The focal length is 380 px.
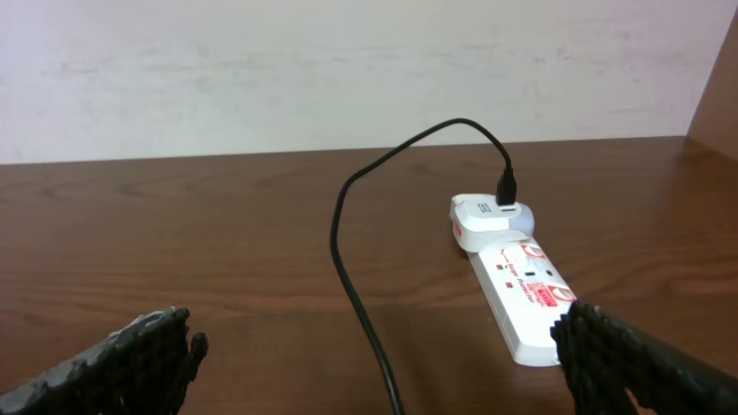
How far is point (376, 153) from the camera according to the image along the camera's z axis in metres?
0.61

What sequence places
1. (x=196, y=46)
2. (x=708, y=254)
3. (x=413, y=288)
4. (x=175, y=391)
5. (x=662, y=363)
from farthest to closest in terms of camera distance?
(x=196, y=46) → (x=708, y=254) → (x=413, y=288) → (x=175, y=391) → (x=662, y=363)

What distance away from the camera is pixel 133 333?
0.08 meters

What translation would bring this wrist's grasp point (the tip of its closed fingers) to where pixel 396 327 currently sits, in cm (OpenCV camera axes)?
(2.5, 6.4, 20.8)

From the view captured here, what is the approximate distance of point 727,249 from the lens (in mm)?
376

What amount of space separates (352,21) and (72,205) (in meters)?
0.47

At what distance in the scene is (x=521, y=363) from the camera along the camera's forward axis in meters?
0.27

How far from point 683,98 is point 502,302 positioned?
0.56 meters

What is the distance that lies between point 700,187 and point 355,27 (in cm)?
50.6

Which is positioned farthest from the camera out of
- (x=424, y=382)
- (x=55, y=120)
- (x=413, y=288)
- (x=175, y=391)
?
(x=55, y=120)

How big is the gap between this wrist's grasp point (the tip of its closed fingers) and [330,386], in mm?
192

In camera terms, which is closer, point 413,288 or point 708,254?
point 413,288

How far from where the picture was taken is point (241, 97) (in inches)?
22.71

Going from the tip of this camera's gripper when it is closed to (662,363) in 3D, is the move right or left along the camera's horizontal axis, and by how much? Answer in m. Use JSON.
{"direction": "right", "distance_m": 0.052}

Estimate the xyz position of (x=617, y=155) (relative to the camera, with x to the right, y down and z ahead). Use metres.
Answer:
(0.387, -0.078, 0.570)

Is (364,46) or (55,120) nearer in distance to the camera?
(364,46)

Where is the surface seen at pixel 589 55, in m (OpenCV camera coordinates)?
(0.337, -0.225, 0.556)

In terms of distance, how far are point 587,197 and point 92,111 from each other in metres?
0.72

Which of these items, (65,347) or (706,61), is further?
(706,61)

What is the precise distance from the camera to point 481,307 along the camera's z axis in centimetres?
31.7

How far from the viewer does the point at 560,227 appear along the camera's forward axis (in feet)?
1.37

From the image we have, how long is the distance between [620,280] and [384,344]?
23.1cm

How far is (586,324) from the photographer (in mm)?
86

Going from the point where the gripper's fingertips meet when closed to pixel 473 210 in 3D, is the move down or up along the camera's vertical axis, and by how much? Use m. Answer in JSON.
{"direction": "up", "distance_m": 0.030}

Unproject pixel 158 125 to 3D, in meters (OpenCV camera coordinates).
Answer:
(-0.330, -0.128, 0.593)

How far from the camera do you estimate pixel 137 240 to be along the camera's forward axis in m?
0.43

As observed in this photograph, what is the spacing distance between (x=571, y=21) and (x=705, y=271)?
0.38 m
